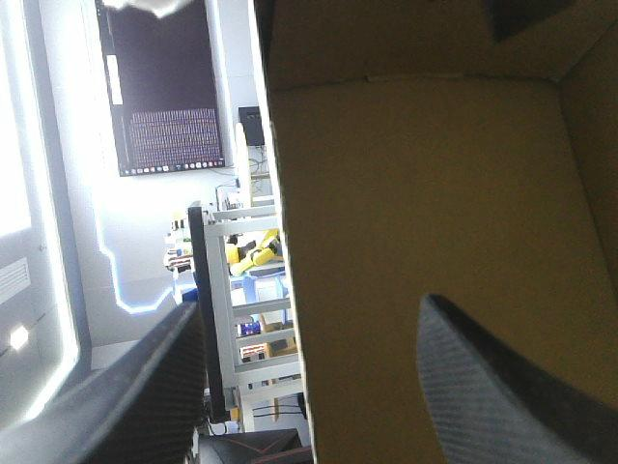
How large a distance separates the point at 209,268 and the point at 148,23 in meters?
4.233

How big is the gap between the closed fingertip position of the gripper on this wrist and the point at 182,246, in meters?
2.575

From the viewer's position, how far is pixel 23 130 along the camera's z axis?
463.0 centimetres

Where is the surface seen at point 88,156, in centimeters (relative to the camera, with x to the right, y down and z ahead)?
(-231.3, -55.6, 513.4)

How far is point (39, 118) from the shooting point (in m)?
4.723

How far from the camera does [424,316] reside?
0.368 ft

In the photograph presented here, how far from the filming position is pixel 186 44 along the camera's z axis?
17.384 feet

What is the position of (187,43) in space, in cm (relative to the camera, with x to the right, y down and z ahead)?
(-129.4, -182.4, 530.1)

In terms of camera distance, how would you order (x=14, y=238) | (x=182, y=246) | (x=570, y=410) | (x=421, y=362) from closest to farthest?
(x=570, y=410)
(x=421, y=362)
(x=182, y=246)
(x=14, y=238)

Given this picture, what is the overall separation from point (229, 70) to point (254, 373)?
13.907ft

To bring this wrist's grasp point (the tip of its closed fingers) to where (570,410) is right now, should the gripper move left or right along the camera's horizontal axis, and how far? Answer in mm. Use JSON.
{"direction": "right", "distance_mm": 37}

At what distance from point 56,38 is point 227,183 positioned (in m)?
2.292

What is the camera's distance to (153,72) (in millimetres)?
5229

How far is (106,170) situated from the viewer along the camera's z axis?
5.193 m

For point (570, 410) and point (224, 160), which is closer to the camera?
point (570, 410)

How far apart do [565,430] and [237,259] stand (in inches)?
138.17

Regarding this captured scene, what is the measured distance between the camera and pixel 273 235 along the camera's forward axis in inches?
133.92

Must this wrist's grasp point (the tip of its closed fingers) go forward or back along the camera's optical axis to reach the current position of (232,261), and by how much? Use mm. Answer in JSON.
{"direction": "forward", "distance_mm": 3393}

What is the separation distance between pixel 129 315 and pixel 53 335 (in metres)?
0.843

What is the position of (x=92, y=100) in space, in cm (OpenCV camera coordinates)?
(-225.3, -114.6, 509.8)

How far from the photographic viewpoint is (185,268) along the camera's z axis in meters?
2.867

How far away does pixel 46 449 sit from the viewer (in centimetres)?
6.1

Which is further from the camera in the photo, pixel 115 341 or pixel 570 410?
pixel 115 341

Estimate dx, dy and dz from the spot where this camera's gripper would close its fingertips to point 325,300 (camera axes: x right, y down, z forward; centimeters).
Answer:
(0.7, 0.7, 8.0)

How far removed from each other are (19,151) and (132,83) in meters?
1.312

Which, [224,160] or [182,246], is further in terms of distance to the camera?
[224,160]

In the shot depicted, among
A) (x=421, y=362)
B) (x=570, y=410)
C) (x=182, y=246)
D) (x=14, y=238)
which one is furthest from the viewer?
(x=14, y=238)
